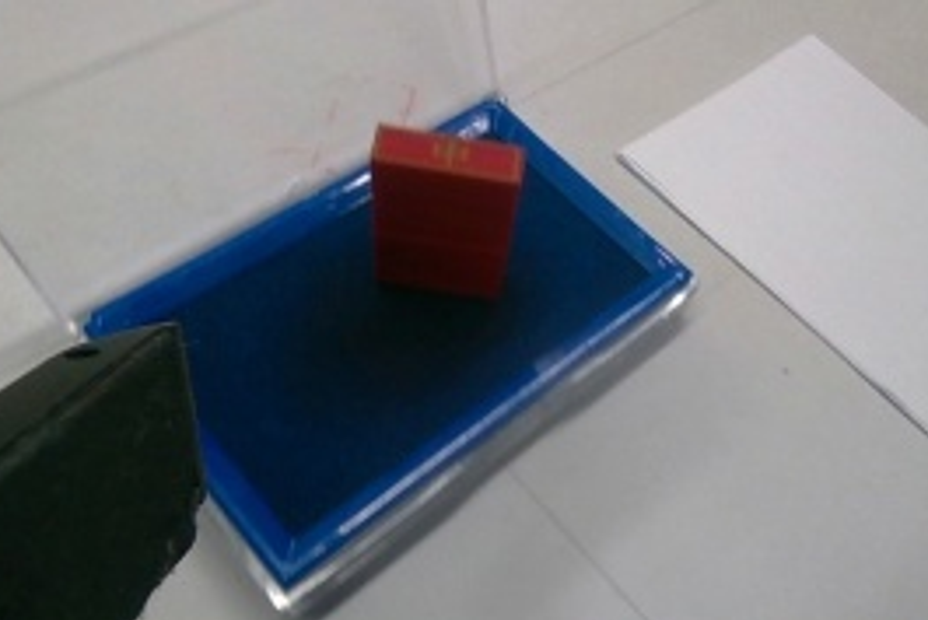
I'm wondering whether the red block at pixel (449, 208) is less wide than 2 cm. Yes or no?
No
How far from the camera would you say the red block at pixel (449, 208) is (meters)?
0.168 m
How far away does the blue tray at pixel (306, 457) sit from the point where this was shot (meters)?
0.171 m
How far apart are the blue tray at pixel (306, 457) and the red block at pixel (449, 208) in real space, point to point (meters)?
0.064 m
